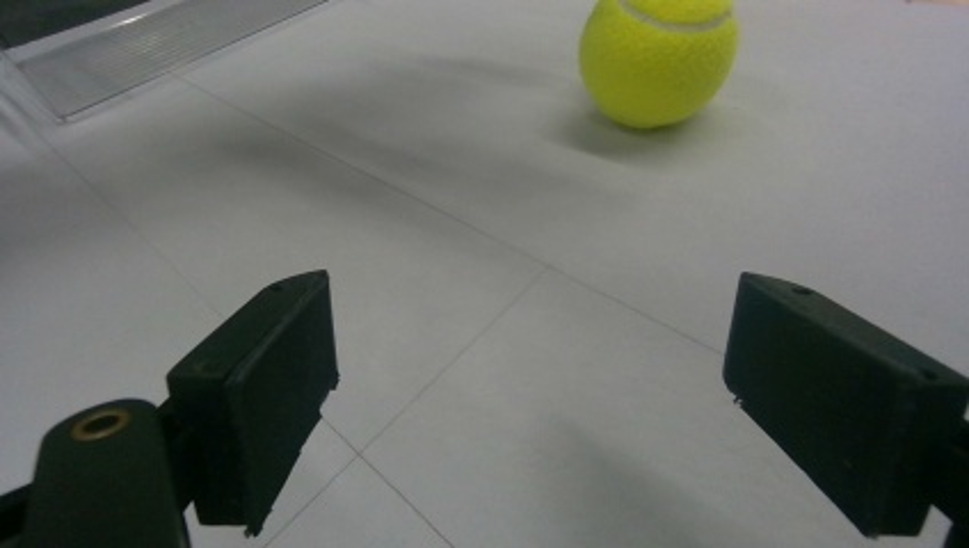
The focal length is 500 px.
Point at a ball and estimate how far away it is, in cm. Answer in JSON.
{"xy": [659, 58], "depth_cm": 19.8}
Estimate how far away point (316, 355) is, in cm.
8.5
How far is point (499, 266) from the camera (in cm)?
19.3
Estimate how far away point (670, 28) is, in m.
0.194
